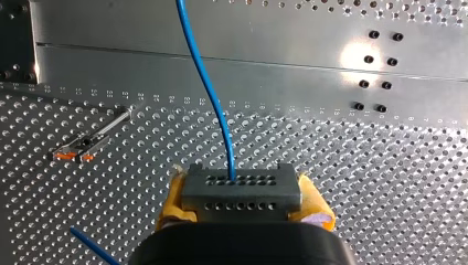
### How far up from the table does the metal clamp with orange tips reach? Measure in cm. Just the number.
16.4

